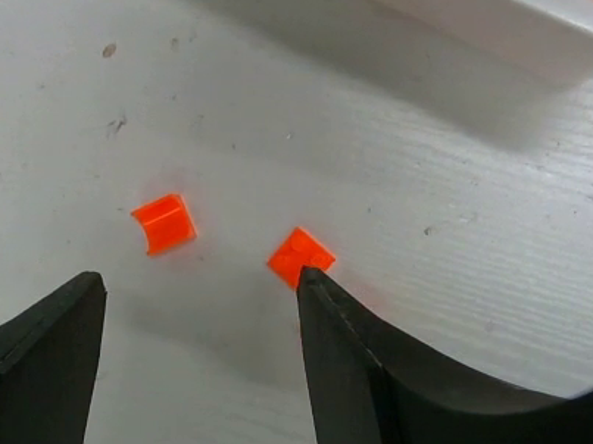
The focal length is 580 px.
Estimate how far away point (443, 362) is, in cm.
8.6
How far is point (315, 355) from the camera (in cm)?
12.4
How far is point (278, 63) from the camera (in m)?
0.19
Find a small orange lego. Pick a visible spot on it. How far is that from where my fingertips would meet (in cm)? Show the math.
Where the fingertips would meet: pixel (200, 282), depth ≈ 14.9 cm
Small orange lego: pixel (300, 250), depth ≈ 18.5 cm
Forward = object depth − fingertip depth = 18.5 − 14.9 = 3.6 cm
Right of the fingertips ≈ 3.1 cm
Down from the fingertips ≈ -0.5 cm
Distance = √(forward² + right² + down²) = √(3.6² + 3.1² + (-0.5)²) = 4.8 cm
